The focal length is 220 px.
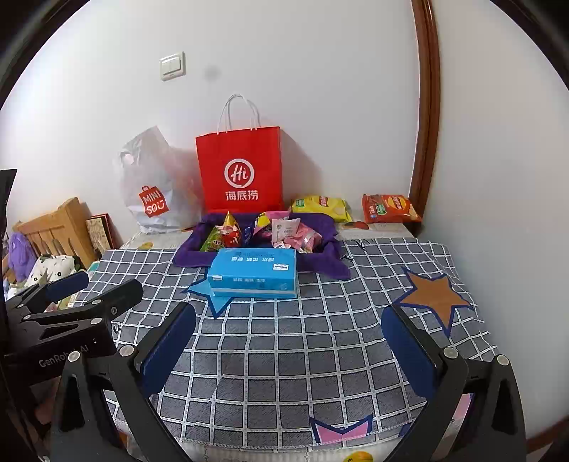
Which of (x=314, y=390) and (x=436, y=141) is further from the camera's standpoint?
(x=436, y=141)

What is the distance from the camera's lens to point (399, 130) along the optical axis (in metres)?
0.576

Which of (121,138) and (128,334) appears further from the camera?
(121,138)

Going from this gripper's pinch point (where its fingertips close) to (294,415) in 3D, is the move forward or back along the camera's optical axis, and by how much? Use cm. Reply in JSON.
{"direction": "forward", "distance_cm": 8.1}

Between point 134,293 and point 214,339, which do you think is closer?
point 134,293

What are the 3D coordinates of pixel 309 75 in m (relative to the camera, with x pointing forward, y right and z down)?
(0.492, 0.059, -0.476)

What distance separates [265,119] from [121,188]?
492 millimetres

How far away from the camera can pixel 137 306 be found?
1.158 feet

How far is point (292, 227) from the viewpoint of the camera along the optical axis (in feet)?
1.624

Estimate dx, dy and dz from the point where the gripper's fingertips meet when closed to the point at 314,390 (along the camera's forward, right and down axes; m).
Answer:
(0.110, 0.032, 0.157)

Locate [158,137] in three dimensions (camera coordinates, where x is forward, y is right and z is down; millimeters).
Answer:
(481, -363, -291)

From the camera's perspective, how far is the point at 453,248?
1.664 ft

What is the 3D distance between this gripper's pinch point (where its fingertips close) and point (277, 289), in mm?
248

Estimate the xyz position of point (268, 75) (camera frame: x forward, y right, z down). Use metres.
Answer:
(0.493, -0.059, -0.473)

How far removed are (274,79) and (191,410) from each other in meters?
0.749

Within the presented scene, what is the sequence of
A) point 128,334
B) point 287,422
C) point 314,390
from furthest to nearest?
point 128,334 > point 314,390 > point 287,422

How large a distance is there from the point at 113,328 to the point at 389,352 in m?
0.478

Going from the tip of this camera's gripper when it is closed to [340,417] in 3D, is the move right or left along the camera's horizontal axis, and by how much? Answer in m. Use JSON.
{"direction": "right", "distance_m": 0.063}

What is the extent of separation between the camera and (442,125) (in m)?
0.482

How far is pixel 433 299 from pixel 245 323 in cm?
35.2

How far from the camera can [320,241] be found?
1.620ft

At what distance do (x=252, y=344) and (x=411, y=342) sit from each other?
0.268 m

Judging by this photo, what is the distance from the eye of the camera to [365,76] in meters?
0.484

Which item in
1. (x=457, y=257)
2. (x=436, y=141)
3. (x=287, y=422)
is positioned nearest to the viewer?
(x=287, y=422)

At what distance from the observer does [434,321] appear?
0.304 meters

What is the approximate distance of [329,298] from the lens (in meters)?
0.382

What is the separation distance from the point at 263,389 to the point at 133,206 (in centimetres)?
63.8
